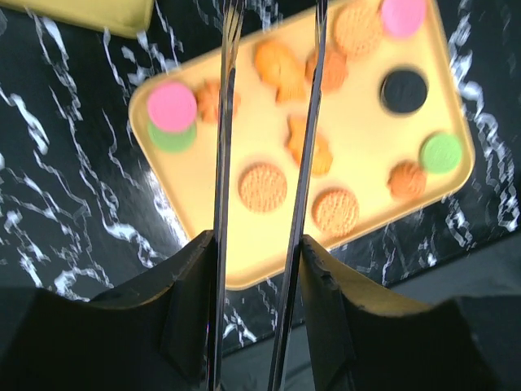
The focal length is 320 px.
Suppose the black round cookie at (404, 89) gets towed away from the orange cookie at (263, 186). Which side of the black round cookie at (404, 89) is at the front, right or left? Format: JSON
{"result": "right"}

To widen the gap between the fish-shaped cookie at (279, 68) and the black round cookie at (404, 89) by moving only the fish-shaped cookie at (279, 68), should it be shoved left or right in the image? Format: JSON
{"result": "left"}

Looking at a transparency of this image from its reverse side, is the tray at (369, 138) to the right or left? Format: JSON
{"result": "left"}

